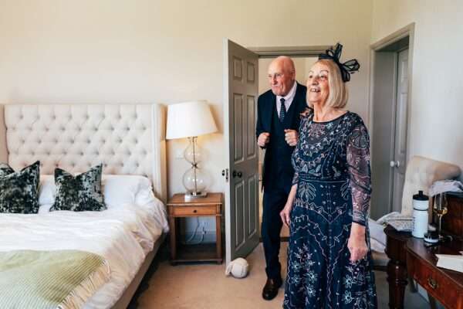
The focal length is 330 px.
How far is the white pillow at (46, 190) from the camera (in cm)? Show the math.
Edges: (48, 174), (46, 205)
Real size ≈ 26.8 cm
Apparent size = √((48 - 46)² + (205 - 174)²) = 31 px
Depth = focal length × real size / apparent size = 330 × 26.8 / 31 = 285.3 cm
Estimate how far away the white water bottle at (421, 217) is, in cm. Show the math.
Edges: (421, 190), (420, 238)
Real size ≈ 25.1 cm
Apparent size = √((421 - 420)² + (238 - 190)²) = 48 px
Depth = focal length × real size / apparent size = 330 × 25.1 / 48 = 172.6 cm
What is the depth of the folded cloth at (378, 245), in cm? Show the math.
Edges: (369, 241), (385, 250)
Real size ≈ 12.1 cm
Apparent size = √((385 - 369)² + (250 - 241)²) = 18 px
Depth = focal length × real size / apparent size = 330 × 12.1 / 18 = 221.8 cm
